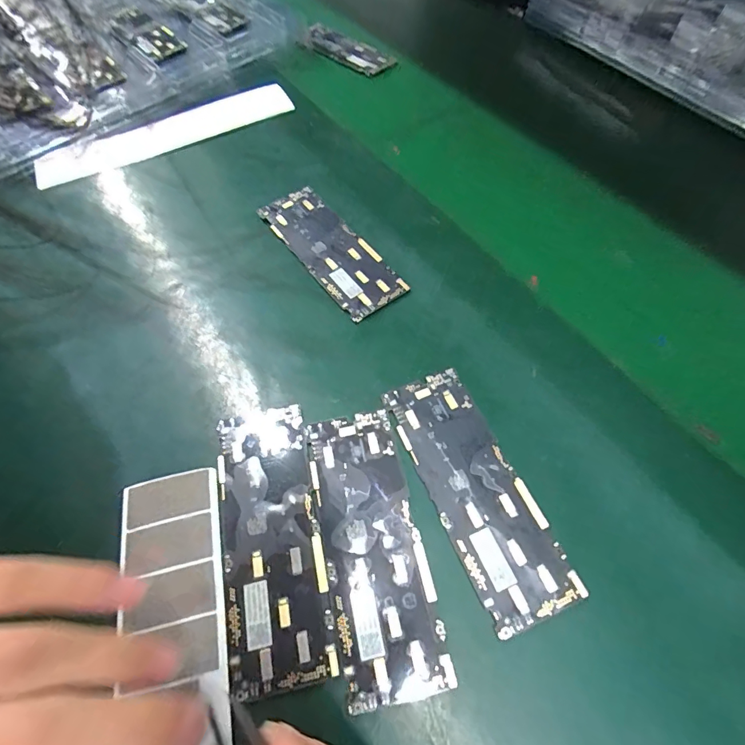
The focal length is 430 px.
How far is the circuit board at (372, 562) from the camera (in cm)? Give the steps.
Edges: (339, 419), (405, 704)
Physical span: about 13.5 cm
Span in the image = sqrt((405 - 339)^2 + (704 - 419)^2) = 293 px
Depth = focal length * physical span / span in the image = 430 * 13.5 / 293 = 19.8 cm
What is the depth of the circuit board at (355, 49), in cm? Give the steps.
Edges: (307, 31), (392, 68)
Physical span: about 9.8 cm
Span in the image = sqrt((392 - 307)^2 + (68 - 31)^2) = 93 px
Depth = focal length * physical span / span in the image = 430 * 9.8 / 93 = 45.3 cm
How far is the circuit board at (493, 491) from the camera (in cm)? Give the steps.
Edges: (424, 378), (545, 620)
Physical span: about 13.3 cm
Span in the image = sqrt((545 - 424)^2 + (620 - 378)^2) = 271 px
Depth = focal length * physical span / span in the image = 430 * 13.3 / 271 = 21.1 cm
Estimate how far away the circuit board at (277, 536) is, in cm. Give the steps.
Edges: (257, 412), (288, 692)
Physical span: about 13.2 cm
Span in the image = sqrt((288 - 257)^2 + (692 - 412)^2) = 282 px
Depth = focal length * physical span / span in the image = 430 * 13.2 / 282 = 20.1 cm
